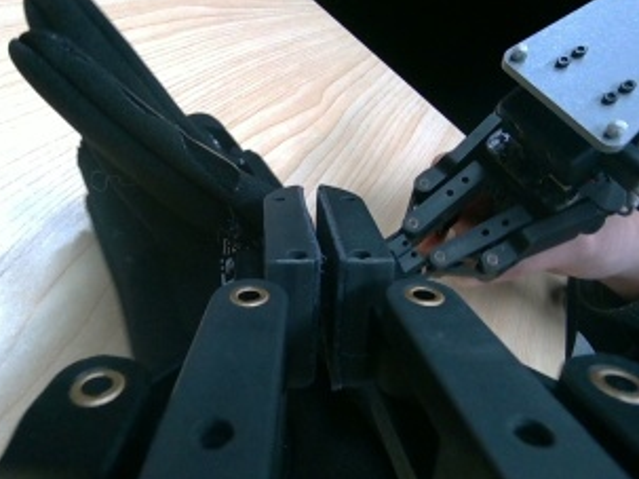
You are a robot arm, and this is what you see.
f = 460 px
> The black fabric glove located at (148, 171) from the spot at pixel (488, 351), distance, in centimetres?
The vector from the black fabric glove located at (148, 171) to the spot at pixel (488, 351) has a length of 10 cm.
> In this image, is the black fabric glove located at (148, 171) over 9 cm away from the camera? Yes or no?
Yes
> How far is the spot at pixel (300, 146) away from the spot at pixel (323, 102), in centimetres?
The spot at pixel (300, 146) and the spot at pixel (323, 102) sit about 7 cm from each other.
